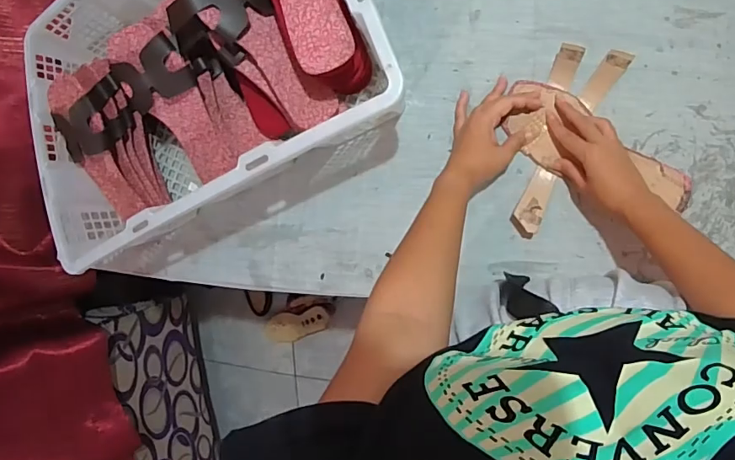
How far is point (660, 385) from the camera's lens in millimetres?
221

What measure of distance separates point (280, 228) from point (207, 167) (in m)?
0.12

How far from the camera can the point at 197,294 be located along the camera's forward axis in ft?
5.21

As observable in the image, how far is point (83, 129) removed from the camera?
56.9 cm

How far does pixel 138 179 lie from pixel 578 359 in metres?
0.58

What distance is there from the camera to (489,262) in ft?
1.87

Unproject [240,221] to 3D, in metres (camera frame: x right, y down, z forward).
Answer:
(-0.166, -0.007, 0.661)

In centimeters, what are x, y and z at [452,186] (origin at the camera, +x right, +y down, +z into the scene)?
(8.1, -4.1, 48.8)

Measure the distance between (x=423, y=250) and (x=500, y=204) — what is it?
0.18 metres

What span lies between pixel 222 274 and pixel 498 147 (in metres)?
0.40

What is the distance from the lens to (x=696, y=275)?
1.216 ft

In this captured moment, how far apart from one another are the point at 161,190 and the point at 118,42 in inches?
8.39

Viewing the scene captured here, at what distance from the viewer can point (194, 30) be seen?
20.74 inches

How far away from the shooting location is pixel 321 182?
63.0 centimetres

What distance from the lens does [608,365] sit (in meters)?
0.25

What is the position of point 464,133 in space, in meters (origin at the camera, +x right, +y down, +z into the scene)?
(0.100, -0.100, 0.524)

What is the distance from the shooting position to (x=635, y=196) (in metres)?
0.45
